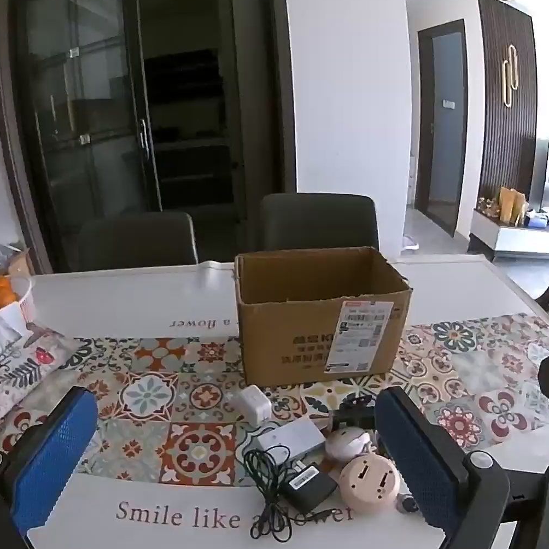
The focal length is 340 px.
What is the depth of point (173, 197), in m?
3.133
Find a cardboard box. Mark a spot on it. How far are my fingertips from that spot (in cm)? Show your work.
Where the fingertips would meet: at (235, 382), depth ≈ 13.1 cm
Cardboard box: at (310, 310), depth ≈ 41.5 cm
Ahead = object depth - fingertip depth = 41.5 - 13.1 = 28.4 cm
Right of the fingertips ≈ 9.4 cm
Down from the fingertips ≈ -1.4 cm
Total distance = √(ahead² + right² + down²) = √(28.4² + 9.4² + (-1.4)²) = 29.9 cm
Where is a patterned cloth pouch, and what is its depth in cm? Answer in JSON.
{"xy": [0, 382], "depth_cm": 44.0}
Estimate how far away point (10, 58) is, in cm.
121.7
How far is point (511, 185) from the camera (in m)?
2.124
